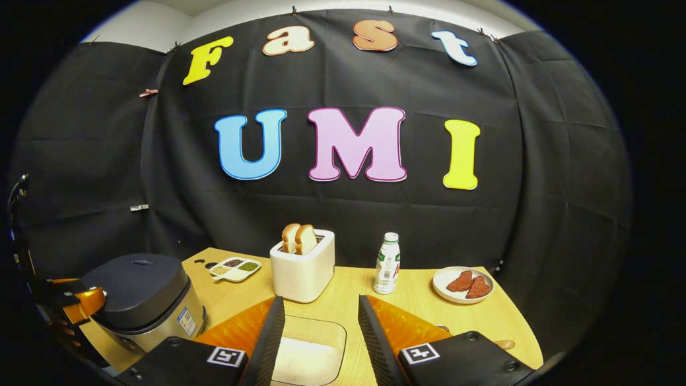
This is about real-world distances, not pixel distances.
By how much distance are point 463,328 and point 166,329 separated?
2.018 ft

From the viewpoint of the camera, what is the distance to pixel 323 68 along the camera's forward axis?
754 millimetres

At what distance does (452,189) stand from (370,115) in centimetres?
45.2

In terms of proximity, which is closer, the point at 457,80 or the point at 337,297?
the point at 337,297

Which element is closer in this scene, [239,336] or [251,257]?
[239,336]

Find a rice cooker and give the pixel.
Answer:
(142,298)

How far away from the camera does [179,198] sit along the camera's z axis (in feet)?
2.67

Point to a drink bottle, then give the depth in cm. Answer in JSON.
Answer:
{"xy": [387, 263], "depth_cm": 53.7}

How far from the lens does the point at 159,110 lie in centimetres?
78.1

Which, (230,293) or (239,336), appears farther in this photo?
(230,293)

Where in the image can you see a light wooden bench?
(357, 291)

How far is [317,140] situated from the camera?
784 millimetres

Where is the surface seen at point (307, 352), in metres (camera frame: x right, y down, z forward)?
(-0.058, 0.350, 0.297)

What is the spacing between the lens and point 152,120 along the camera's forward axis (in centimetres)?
75.8

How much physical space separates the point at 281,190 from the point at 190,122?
63.1 cm

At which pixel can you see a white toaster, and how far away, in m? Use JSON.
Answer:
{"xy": [304, 268], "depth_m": 0.488}

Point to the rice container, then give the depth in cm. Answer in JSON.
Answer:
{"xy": [308, 357], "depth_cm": 28.1}

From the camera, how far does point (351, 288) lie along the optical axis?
0.59m

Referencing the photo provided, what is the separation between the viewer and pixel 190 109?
783mm

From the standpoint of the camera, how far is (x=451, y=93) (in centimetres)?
73.0

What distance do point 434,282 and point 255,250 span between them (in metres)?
0.71

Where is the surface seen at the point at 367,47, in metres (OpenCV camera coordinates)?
(0.134, -0.747, 0.742)
